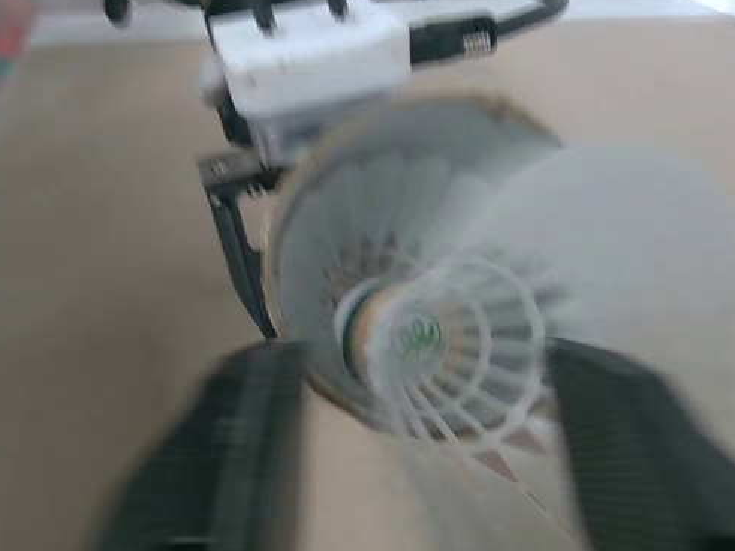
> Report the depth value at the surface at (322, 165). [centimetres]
12.5 centimetres
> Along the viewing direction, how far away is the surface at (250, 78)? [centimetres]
14.9 centimetres
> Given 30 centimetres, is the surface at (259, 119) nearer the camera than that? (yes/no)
yes
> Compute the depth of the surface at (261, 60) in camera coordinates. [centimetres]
14.9 centimetres
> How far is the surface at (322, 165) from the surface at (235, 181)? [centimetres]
9.2 centimetres
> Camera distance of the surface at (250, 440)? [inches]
2.5 inches
